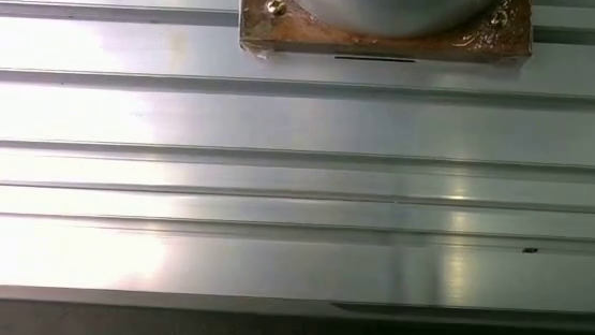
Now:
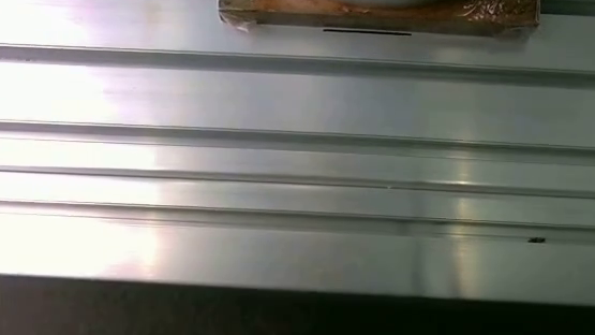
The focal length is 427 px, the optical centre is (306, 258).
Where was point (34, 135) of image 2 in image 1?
[68, 153]
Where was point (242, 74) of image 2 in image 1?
[259, 97]
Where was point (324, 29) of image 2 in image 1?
[335, 56]
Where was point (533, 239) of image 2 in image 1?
[526, 250]
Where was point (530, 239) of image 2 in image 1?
[523, 250]
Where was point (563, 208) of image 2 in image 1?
[553, 222]
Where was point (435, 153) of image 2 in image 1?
[436, 170]
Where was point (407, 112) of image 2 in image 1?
[410, 133]
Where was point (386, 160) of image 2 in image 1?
[390, 177]
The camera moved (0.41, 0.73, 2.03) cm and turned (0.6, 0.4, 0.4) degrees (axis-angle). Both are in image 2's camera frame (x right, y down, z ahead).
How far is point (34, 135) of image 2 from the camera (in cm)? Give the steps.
In image 1: (68, 153)
Lens distortion: small
Without the rotation = (68, 153) rotated by (-0.6, -0.4, -0.4) degrees = (64, 159)
Parallax in x = 64 − 34 = 30 px
Pixels from centre = 64 − 306 = -242 px
Depth = (focal length × move right − pixels from centre × move ahead) / parallax = (427 × 0.41 − (-242) × 2.03) / 30 = (175.07 − (-491.26)) / 30 = 666.33 / 30 = 22.2 cm
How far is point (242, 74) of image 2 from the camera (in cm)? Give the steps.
In image 1: (259, 97)
Lens distortion: small
Without the rotation = (259, 97) rotated by (-0.6, -0.4, -0.4) degrees = (255, 102)
Parallax in y = 102 − 74 = 28 px
Pixels from centre = 102 − 258 = -156 px
Depth = (focal length × move down − pixels from centre × move ahead) / parallax = (427 × 0.73 − (-156) × 2.03) / 28 = (311.71 − (-316.68)) / 28 = 628.39 / 28 = 22.4 cm
